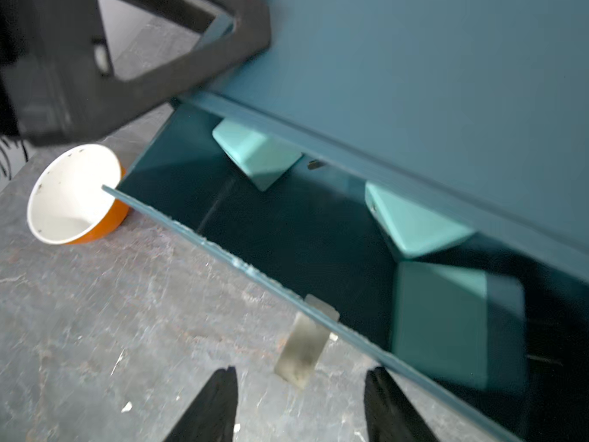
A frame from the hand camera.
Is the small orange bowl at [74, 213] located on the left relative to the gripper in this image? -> yes
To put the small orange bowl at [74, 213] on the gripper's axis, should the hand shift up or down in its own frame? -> Down.
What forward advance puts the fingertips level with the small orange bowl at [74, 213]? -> Approximately 266 millimeters.
